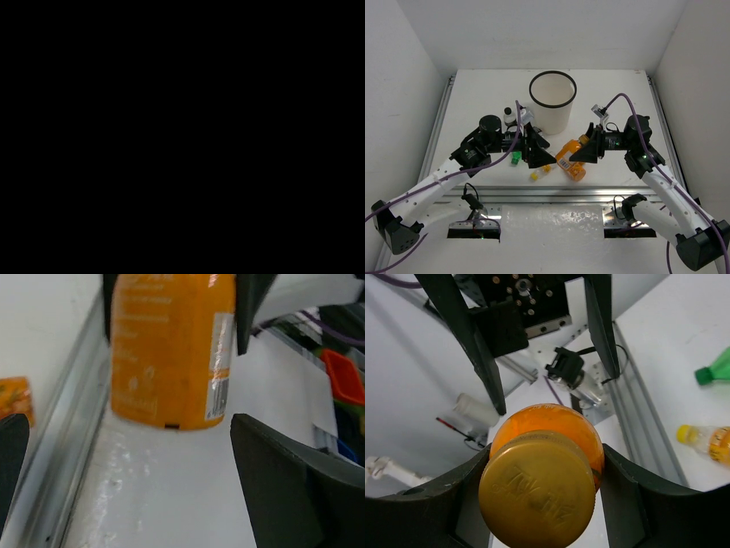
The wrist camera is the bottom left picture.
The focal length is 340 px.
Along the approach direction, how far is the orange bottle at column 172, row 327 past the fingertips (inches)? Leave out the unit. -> 1.5
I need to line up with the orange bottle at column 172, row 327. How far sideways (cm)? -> 2.0 right
